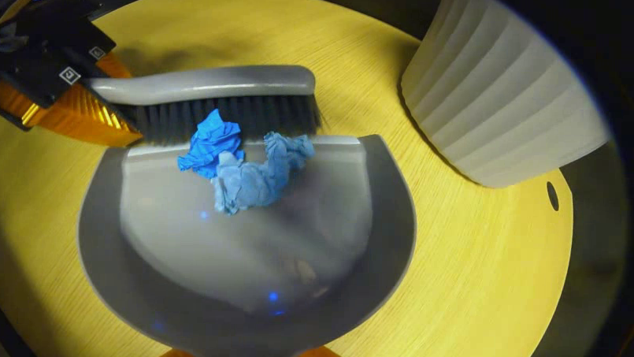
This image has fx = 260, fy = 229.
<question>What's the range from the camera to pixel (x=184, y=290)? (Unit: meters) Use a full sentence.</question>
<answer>Seen from the camera, pixel (x=184, y=290) lies at a depth of 0.12 meters.</answer>
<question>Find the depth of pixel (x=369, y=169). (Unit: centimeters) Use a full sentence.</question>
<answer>Pixel (x=369, y=169) appears at a camera distance of 18 centimeters.</answer>
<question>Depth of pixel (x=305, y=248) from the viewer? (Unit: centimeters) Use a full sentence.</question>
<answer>From the lens, pixel (x=305, y=248) is about 15 centimeters away.</answer>
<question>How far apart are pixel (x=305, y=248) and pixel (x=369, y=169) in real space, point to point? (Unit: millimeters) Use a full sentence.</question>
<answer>The real-world distance between pixel (x=305, y=248) and pixel (x=369, y=169) is approximately 81 millimeters.</answer>
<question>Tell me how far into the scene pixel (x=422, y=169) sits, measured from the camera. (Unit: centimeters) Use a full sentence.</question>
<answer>The z-distance from the camera to pixel (x=422, y=169) is 22 centimeters.</answer>
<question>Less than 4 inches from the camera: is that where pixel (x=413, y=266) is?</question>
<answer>No</answer>
